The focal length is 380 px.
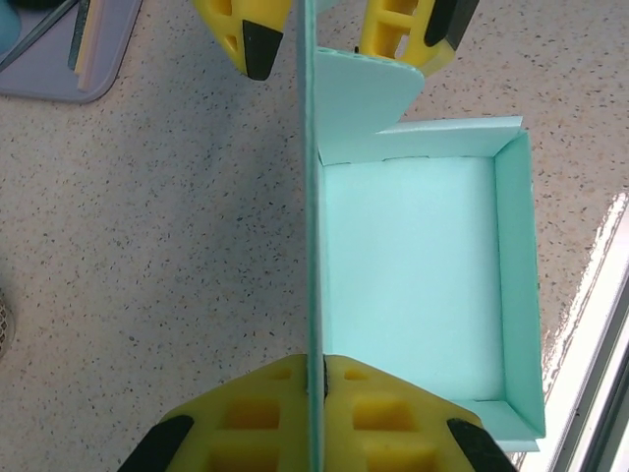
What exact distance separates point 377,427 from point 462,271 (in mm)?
154

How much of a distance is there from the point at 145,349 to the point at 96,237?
0.379 feet

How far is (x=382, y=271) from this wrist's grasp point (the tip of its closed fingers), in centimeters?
12.6

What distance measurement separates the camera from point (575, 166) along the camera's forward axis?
267 mm

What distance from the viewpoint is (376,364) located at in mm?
212

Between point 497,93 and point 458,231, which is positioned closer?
point 458,231

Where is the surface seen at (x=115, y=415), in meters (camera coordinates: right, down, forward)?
(-0.163, 0.148, 0.311)

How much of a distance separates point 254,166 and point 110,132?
0.159 m

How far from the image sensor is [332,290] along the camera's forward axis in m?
0.216

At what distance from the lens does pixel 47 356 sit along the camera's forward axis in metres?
0.336

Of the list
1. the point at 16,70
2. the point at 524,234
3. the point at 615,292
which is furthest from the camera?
the point at 16,70

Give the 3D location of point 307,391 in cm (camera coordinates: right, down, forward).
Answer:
(-0.1, 2.9, 7.1)

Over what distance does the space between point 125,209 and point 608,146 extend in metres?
0.390

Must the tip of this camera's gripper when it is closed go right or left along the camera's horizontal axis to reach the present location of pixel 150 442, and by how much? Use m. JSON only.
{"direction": "left", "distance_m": 0.025}

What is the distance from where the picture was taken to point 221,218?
0.323 meters

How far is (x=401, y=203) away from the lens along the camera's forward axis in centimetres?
21.2

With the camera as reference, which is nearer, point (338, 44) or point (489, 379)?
point (489, 379)

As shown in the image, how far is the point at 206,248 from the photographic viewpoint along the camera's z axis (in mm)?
321

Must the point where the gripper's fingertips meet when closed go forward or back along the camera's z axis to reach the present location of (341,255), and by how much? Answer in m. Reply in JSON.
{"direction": "forward", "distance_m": 0.123}

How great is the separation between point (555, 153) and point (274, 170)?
21.2cm

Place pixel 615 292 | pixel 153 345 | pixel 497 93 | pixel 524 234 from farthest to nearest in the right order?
1. pixel 153 345
2. pixel 497 93
3. pixel 615 292
4. pixel 524 234

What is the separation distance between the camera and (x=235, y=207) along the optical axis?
323mm

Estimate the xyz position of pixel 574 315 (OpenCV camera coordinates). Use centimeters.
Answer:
(17.2, 5.3, 25.0)

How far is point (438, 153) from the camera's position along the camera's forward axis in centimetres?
20.3

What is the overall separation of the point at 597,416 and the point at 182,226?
32.8cm

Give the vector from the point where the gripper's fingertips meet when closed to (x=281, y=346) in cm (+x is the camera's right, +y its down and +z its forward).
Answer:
(-2.6, 5.0, 19.8)

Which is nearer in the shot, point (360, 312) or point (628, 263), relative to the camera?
point (360, 312)
